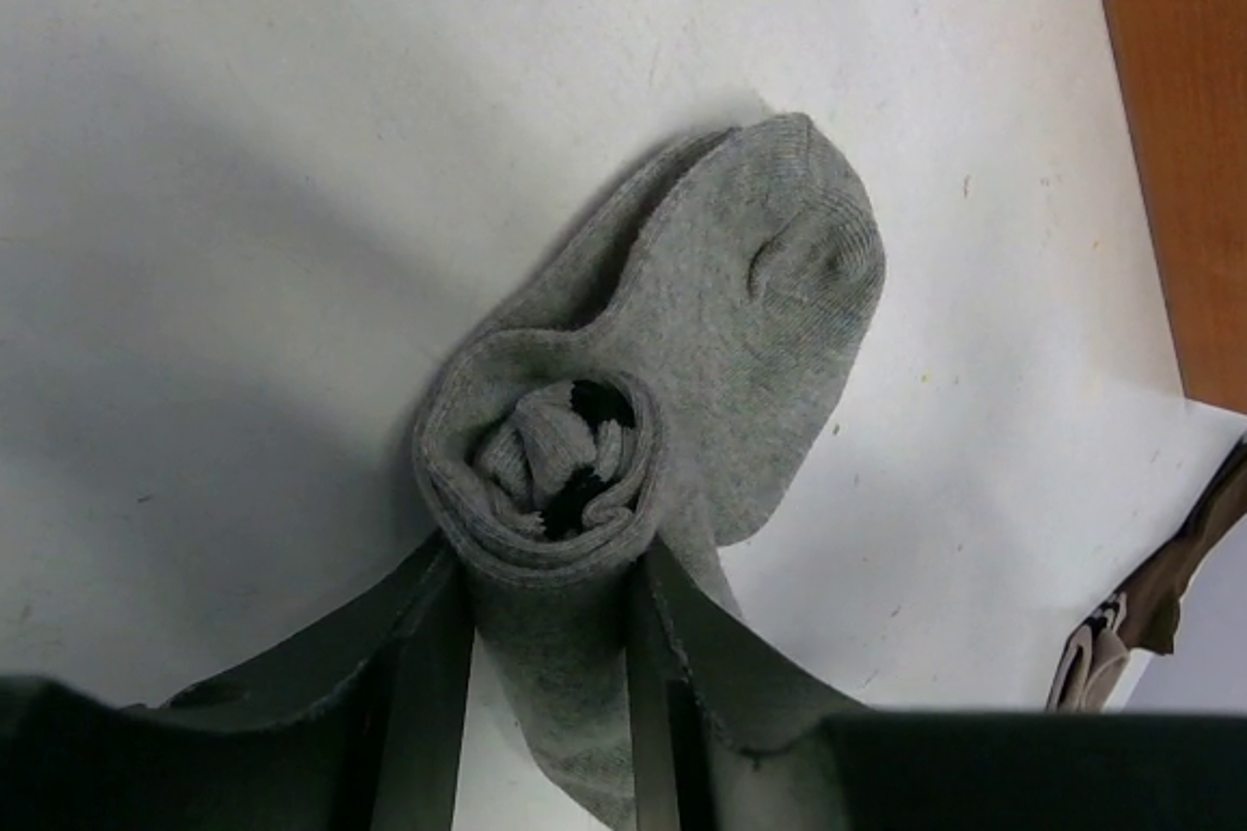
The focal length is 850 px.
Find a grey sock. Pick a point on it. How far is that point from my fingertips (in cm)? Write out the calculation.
Where the fingertips would meet: pixel (550, 542), depth: about 14.9 cm
Grey sock: pixel (646, 398), depth: about 14.5 cm
Ahead = object depth - fingertip depth = 14.5 - 14.9 = -0.4 cm
Right of the fingertips: about 1.7 cm
Down from the fingertips: about -2.5 cm
Straight-line distance = sqrt(ahead^2 + right^2 + down^2) = sqrt((-0.4)^2 + 1.7^2 + (-2.5)^2) = 3.0 cm
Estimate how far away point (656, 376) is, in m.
0.16
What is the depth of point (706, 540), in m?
0.17
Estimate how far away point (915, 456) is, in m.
0.27
